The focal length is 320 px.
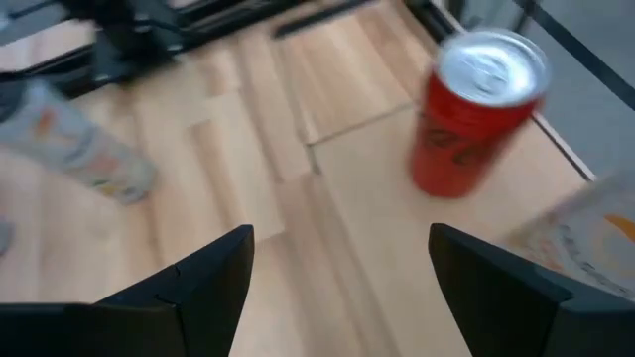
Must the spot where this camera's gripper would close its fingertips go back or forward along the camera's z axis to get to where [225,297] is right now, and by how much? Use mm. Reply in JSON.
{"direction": "back", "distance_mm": 28}

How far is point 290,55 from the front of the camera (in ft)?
1.41

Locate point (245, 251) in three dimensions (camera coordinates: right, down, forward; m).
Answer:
(-0.021, 0.021, 0.095)

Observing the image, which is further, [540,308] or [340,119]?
[340,119]

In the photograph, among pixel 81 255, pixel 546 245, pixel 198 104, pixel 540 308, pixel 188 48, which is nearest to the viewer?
pixel 540 308

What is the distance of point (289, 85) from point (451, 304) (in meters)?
0.36

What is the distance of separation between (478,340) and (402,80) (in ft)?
1.15

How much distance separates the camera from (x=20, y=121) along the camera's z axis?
24.1 cm

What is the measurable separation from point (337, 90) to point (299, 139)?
0.263ft

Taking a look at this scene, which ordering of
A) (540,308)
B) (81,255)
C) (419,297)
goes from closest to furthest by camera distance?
(540,308)
(419,297)
(81,255)

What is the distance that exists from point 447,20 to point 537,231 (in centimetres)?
31.6

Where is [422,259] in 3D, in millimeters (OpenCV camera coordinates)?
(85, 64, 257)

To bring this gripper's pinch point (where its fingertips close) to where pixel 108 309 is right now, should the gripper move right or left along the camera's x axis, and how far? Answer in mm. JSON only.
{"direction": "left", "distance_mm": 38}

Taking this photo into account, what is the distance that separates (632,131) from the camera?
116.6cm

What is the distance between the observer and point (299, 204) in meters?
0.34

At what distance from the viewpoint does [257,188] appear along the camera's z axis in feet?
1.17

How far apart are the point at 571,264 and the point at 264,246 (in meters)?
0.25

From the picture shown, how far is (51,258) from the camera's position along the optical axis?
356 millimetres

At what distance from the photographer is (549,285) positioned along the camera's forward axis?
0.06 m

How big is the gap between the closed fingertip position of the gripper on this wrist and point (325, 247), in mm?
214

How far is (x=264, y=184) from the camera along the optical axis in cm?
35.6

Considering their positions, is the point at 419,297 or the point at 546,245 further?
the point at 419,297

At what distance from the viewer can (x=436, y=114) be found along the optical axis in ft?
0.63

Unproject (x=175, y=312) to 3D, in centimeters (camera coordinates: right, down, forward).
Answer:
(-2.6, 2.5, 5.9)

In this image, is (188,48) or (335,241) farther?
(188,48)

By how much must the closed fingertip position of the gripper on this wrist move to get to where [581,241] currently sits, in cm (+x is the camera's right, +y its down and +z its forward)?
(10.8, 0.9, 3.3)

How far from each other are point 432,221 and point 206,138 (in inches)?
10.83
